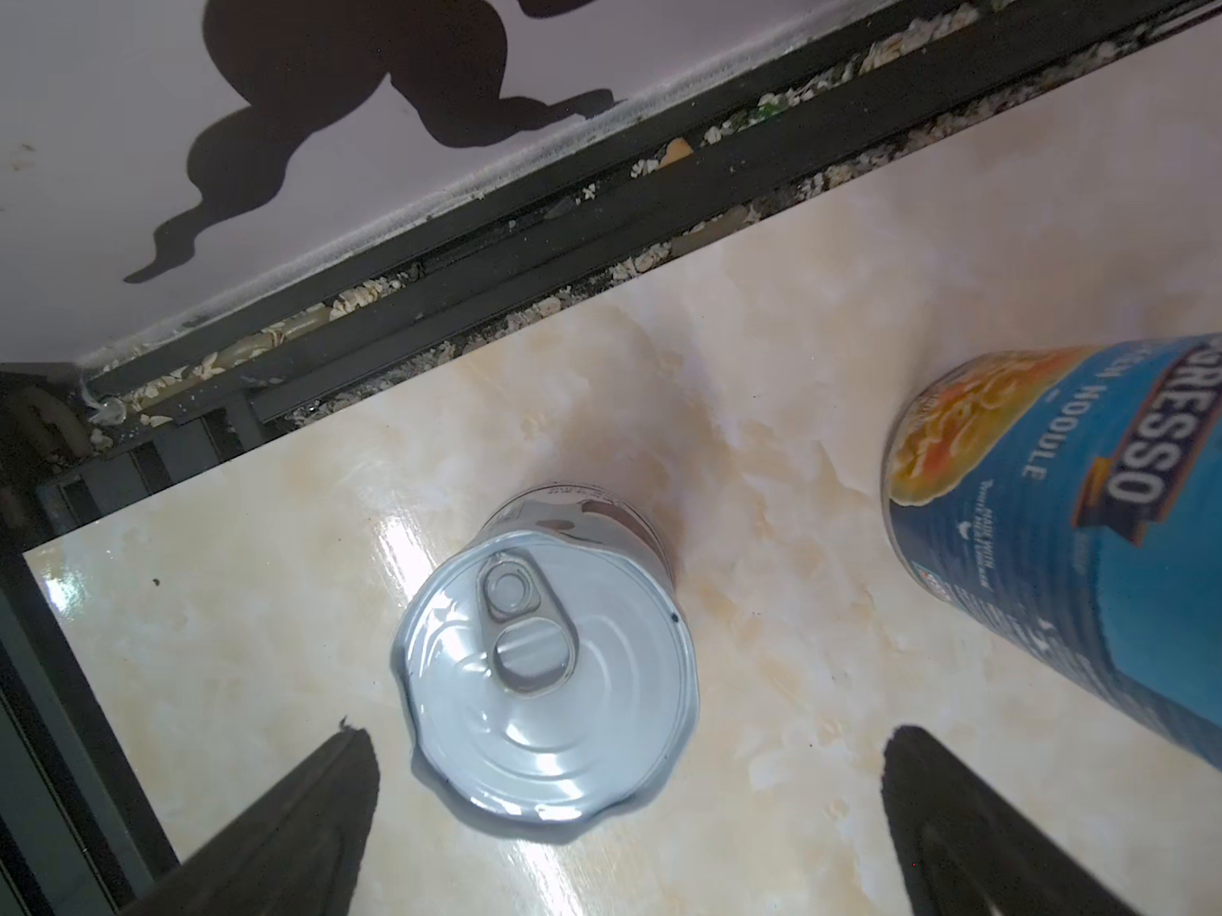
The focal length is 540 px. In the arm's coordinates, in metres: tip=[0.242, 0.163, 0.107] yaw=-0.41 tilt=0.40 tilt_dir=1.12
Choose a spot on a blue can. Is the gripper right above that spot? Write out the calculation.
Blue can: pixel (1100, 484)
Going straight down, the gripper lands at: (615, 670)
Gap right in the picture ≈ 0.094 m
Gap up in the picture ≈ 0.044 m
Picture right, in the arm's axes = (cos(yaw), sin(yaw)) = (cos(-0.41), sin(-0.41)) = (0.917, -0.399)
Picture up, in the arm's axes = (-sin(yaw), cos(yaw)) = (0.399, 0.917)
Move = gap right * picture right + gap up * picture up = 0.094 * (0.917, -0.399) + 0.044 * (0.399, 0.917) = (0.104, 0.003) m
Target = tip + move = (0.242, 0.163) + (0.104, 0.003) = (0.346, 0.166) m
Distance to move = sqrt(0.104^2 + 0.003^2) = 0.104 m
Lined up (within 0.02 m)? 0.104 >= 0.02, so no
